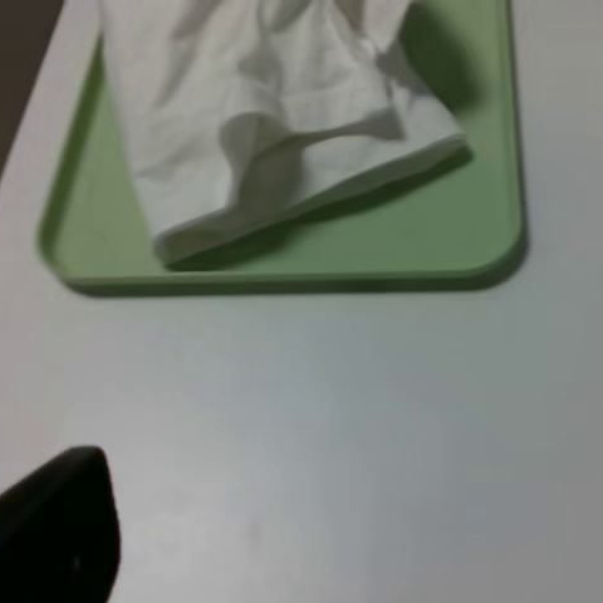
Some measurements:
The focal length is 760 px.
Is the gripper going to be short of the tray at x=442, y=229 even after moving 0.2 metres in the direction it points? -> yes
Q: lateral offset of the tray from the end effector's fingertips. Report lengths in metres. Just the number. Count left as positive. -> -0.024
